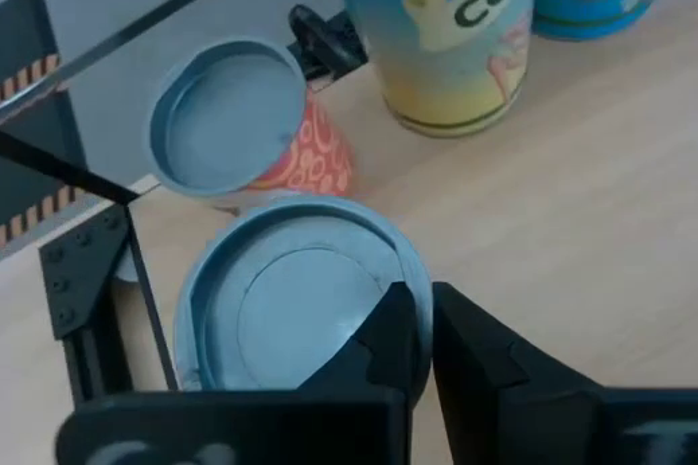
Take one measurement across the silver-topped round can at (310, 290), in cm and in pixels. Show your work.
Real size ≈ 6.3 cm
Edges: (182, 290), (431, 290)
Size in the image = 431 − 182 = 249 px
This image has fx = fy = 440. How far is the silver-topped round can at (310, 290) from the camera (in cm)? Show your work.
Depth = focal length × real size / size in the image = 440 × 6.3 / 249 = 11.1 cm
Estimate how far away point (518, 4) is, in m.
0.149
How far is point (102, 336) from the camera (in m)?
0.244
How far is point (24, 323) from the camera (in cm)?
27.5
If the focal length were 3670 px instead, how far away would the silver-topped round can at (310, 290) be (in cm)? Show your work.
Depth = focal length × real size / size in the image = 3670 × 6.3 / 249 = 92.9 cm
